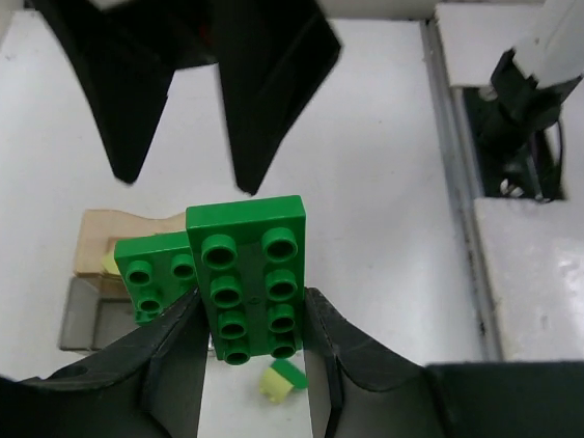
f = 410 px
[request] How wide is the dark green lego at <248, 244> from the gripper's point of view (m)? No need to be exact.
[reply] approx. 0.03 m
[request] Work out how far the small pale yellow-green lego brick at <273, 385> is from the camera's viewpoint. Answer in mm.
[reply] approx. 416 mm
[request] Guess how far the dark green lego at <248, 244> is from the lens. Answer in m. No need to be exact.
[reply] approx. 0.11 m
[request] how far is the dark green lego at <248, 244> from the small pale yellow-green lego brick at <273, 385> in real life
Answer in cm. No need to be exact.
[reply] approx. 34 cm
